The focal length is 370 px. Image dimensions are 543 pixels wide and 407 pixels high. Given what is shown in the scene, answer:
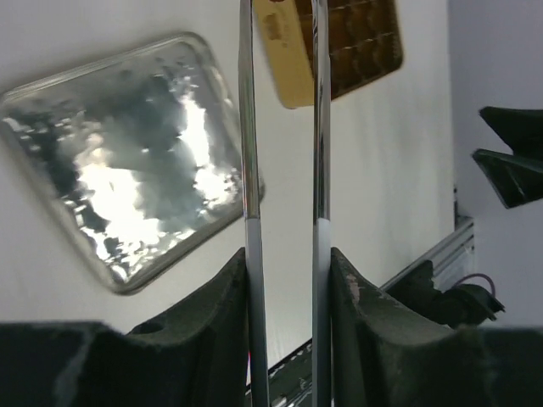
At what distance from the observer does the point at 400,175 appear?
599 mm

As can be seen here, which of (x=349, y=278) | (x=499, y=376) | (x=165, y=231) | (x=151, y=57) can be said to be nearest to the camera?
(x=499, y=376)

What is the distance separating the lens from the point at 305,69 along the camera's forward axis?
0.372 metres

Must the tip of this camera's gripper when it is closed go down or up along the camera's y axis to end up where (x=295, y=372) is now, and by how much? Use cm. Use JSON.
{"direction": "down", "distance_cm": 20.7}

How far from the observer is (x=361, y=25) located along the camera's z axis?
430 mm

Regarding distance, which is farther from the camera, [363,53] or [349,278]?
[363,53]

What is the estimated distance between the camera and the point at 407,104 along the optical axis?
0.590 metres

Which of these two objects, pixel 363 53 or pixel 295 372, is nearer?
pixel 363 53

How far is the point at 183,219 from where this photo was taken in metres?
0.360

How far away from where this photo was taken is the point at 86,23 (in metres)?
0.292

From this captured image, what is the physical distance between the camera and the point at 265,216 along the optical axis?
1.399ft

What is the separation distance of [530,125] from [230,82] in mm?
375

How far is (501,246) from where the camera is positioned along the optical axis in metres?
0.783

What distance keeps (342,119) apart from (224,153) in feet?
0.633

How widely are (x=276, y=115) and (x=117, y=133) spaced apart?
177 mm

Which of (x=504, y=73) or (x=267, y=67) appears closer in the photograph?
(x=267, y=67)

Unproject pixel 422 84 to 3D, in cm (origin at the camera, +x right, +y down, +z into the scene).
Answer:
(26.1, -20.5, 61.4)

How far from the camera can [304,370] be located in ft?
1.634

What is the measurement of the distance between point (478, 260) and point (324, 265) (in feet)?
2.846

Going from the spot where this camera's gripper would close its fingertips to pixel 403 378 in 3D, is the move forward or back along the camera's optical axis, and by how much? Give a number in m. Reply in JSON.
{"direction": "back", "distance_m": 0.105}

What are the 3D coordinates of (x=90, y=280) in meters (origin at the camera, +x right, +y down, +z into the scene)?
(-0.151, 0.064, 0.315)

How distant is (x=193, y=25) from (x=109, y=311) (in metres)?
0.271

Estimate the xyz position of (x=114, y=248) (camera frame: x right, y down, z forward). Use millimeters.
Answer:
(-134, 38, 322)

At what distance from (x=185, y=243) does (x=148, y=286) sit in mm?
51

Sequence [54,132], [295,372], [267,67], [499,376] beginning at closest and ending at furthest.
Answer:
[499,376] < [54,132] < [267,67] < [295,372]

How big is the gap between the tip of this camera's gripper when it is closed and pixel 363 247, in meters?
0.431

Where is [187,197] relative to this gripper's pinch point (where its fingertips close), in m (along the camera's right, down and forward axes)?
(-0.089, -0.025, 0.211)
